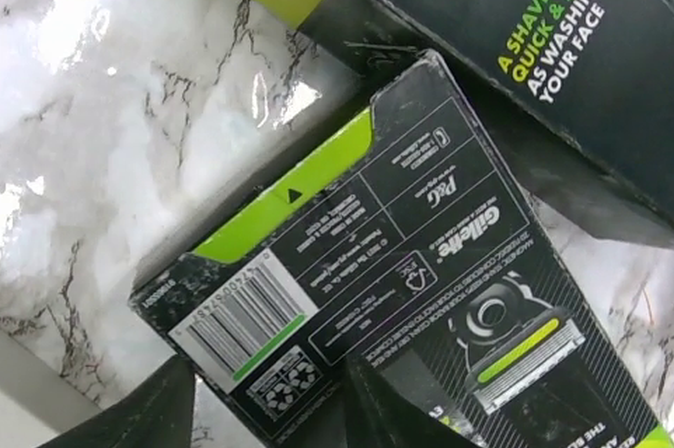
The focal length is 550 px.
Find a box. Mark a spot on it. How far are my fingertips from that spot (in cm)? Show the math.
Where the fingertips would meet: at (268, 368), depth ≈ 14.9 cm
Box: at (397, 251), depth ≈ 14.3 cm
Ahead = object depth − fingertip depth = 14.3 − 14.9 = -0.6 cm
Right of the fingertips ≈ 3.4 cm
Down from the fingertips ≈ -3.1 cm
Distance = √(ahead² + right² + down²) = √((-0.6)² + 3.4² + (-3.1)²) = 4.6 cm
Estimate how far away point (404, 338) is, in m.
0.149
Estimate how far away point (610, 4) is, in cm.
13.7
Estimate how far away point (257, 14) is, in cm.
17.1
